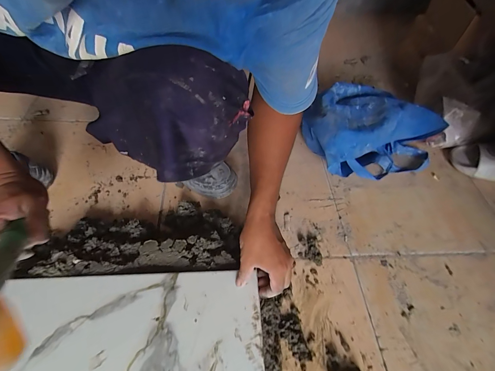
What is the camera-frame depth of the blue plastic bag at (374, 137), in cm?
66.4
